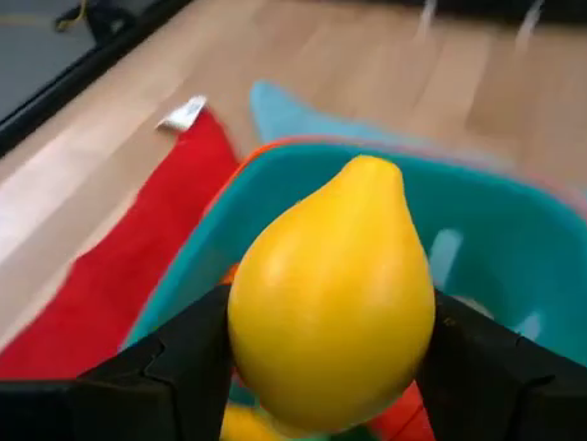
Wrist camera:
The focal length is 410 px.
Operator: how wide the yellow lemon is?
Robot: Around 4 centimeters.
Operator: Camera-to-yellow lemon range?
Robot: Around 7 centimeters.
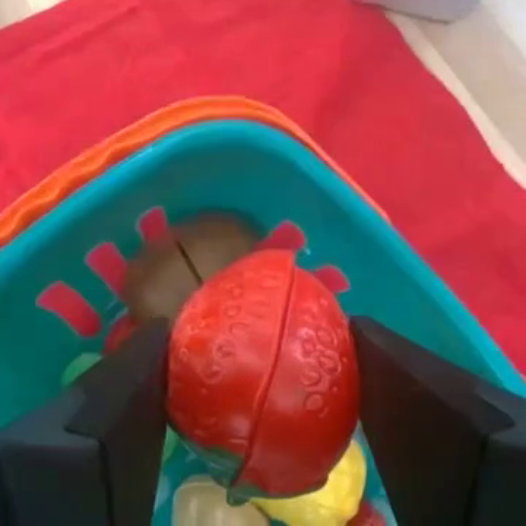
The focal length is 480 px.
Operator: how wide the red strawberry toy is?
Robot: Around 4 centimeters.
Operator: Camera-to-red strawberry toy range?
Robot: Around 8 centimeters.
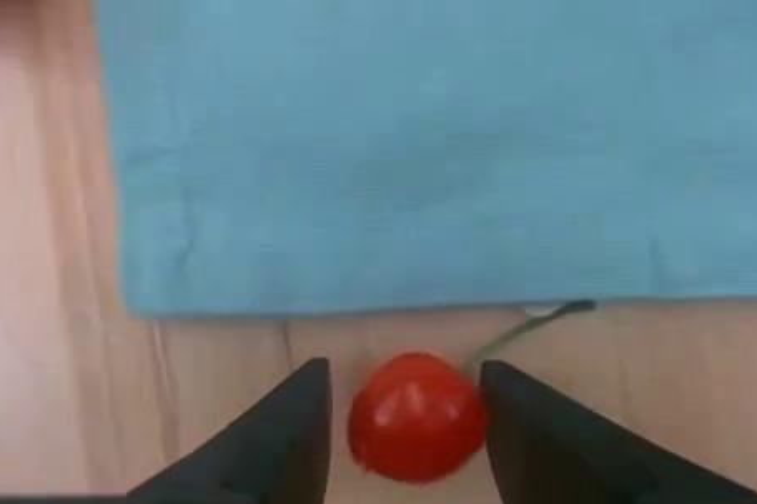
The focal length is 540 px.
Operator: Camera-to-small red cherry range?
Robot: Around 10 centimeters.
